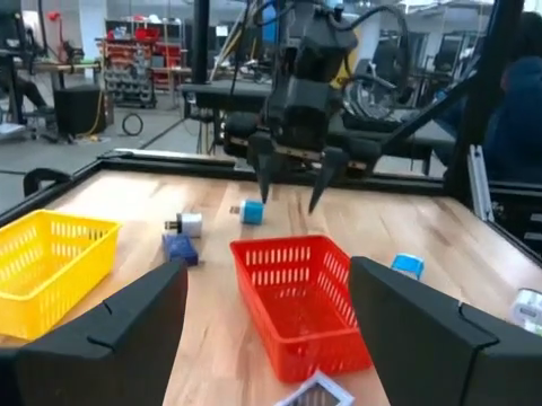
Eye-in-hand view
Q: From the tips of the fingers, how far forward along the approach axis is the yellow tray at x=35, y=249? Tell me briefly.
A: 28.0 cm forward.
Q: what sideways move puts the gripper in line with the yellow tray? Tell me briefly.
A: 24.6 cm left.
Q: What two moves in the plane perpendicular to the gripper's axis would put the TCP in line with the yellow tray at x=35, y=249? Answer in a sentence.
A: The gripper should go 24.6 cm left and 13.5 cm down.
